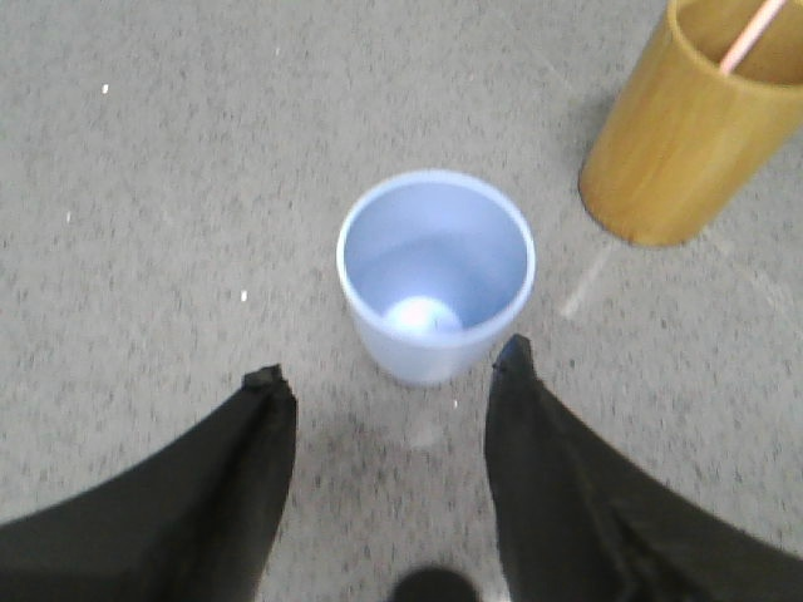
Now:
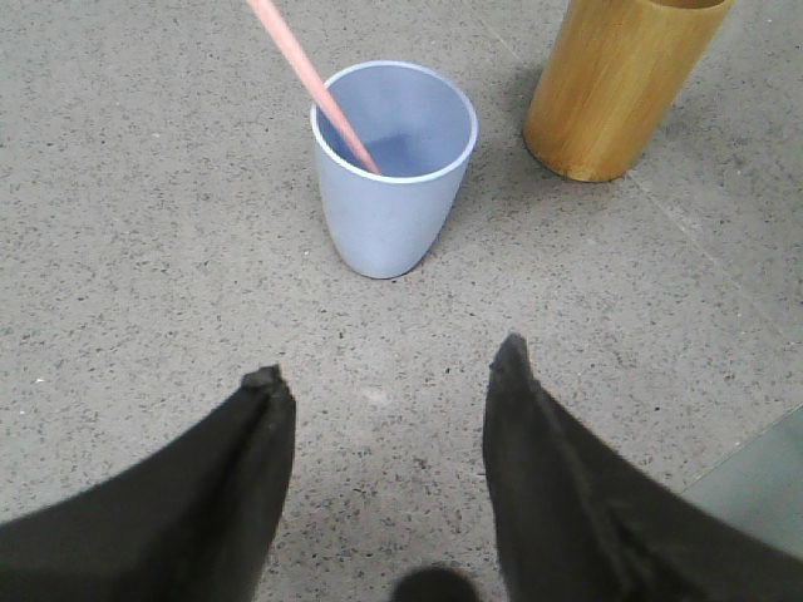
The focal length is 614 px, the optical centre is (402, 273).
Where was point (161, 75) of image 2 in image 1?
[174, 145]
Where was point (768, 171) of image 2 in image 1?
out of view
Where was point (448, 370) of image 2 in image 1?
hidden
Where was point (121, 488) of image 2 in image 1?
on the gripper
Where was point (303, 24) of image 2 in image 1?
[325, 66]
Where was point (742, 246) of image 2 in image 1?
out of view
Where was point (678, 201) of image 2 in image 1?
[764, 265]
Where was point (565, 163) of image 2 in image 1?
[630, 230]
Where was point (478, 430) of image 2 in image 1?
hidden
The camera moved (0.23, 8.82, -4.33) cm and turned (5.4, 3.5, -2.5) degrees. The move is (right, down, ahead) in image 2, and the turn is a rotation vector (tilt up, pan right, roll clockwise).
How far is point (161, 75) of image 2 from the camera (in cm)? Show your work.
Same point in image 1: (174, 145)
Lens distortion: small
Without the rotation = (174, 145) rotated by (-5.4, -3.5, 2.5) degrees = (139, 191)
Parallax in y = 191 - 75 = 116 px
Pixels from centre = 191 - 273 = -82 px
Depth = (focal length * move down - pixels from centre * move ahead) / parallax = (614 * 8.82 - (-82) * (-4.33)) / 116 = (5415.48 - 355.06) / 116 = 5060.42 / 116 = 43.6 cm
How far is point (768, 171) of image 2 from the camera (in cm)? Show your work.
Same point in image 1: out of view, so can't triangulate
Estimated depth ~ 44.4 cm
